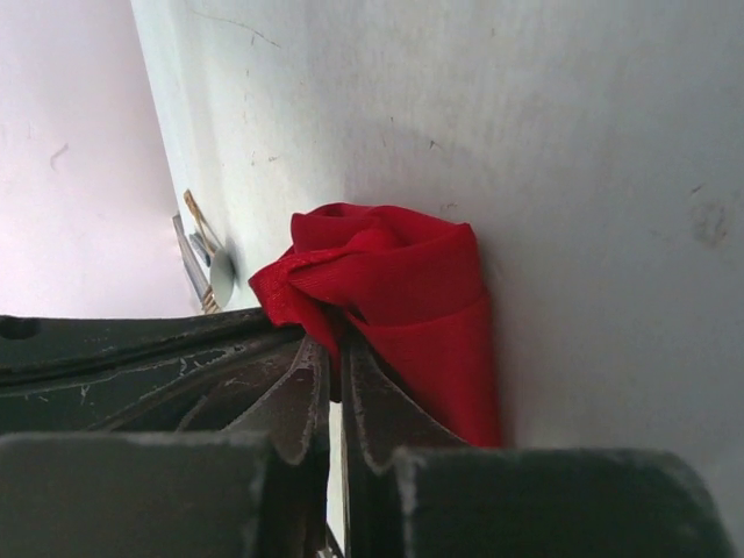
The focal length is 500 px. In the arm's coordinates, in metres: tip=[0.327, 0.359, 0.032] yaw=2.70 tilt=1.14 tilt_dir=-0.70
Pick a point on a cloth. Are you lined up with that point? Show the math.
Cloth: at (377, 270)
Spot straight below the gripper: (337, 336)
Offset right in the picture ≈ 0.023 m
Offset up in the picture ≈ 0.040 m
Picture right, in the arm's axes = (cos(yaw), sin(yaw)) = (cos(2.70), sin(2.70)) = (-0.904, 0.427)
Picture up, in the arm's axes = (-sin(yaw), cos(yaw)) = (-0.427, -0.904)
Move = offset right · picture right + offset up · picture up = 0.023 · (-0.904, 0.427) + 0.040 · (-0.427, -0.904) = (-0.038, -0.026) m
Target = tip + move = (0.327, 0.359) + (-0.038, -0.026) = (0.289, 0.333) m
Length of the move = √((-0.038)² + (-0.026)²) = 0.046 m
Lined up (within 0.02 m)? 0.046 ≥ 0.02, so no
